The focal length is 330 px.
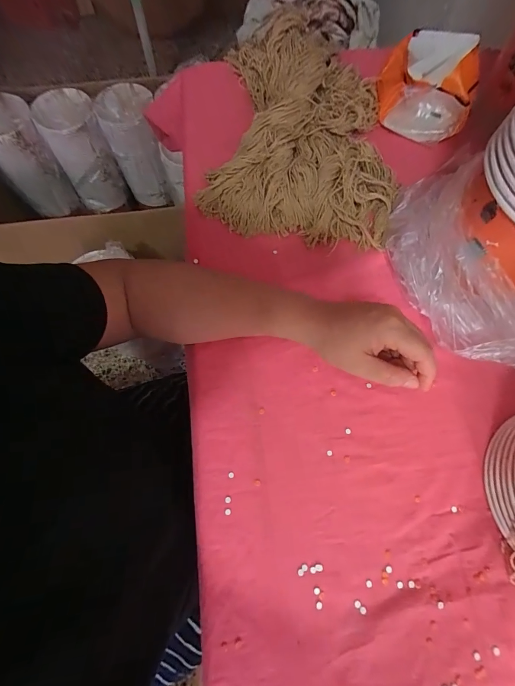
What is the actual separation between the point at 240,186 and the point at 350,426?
311mm

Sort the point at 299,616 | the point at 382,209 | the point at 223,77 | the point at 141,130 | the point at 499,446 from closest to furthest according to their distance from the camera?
the point at 299,616 → the point at 499,446 → the point at 382,209 → the point at 223,77 → the point at 141,130

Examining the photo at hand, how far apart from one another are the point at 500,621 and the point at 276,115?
0.566m

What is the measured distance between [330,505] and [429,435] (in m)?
0.125

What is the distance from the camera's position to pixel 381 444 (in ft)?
1.078

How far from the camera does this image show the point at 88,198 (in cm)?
111.0

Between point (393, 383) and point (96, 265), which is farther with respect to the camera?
point (96, 265)

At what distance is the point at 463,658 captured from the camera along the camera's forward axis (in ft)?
0.894

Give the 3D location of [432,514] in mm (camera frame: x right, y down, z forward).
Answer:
(165, 161, 308)

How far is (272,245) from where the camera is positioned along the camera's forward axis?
40.5 centimetres

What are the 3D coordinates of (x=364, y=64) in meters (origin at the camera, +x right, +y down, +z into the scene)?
(0.164, -0.428, 0.501)

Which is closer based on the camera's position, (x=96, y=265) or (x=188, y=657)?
(x=96, y=265)

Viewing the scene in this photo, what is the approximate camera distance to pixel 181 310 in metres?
0.338

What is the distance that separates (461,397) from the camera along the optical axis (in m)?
0.349

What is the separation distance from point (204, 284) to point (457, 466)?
311 mm

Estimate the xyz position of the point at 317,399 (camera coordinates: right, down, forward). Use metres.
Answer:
(0.063, 0.060, 0.346)

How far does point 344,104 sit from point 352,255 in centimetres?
20.6

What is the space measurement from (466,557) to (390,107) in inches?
22.26

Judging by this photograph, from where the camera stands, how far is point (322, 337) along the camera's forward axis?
29.7 cm

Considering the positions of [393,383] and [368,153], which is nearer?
[393,383]

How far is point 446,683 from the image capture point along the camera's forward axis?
0.875ft

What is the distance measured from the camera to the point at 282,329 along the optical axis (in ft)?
1.019

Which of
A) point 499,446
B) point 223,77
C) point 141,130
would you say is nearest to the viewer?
point 499,446
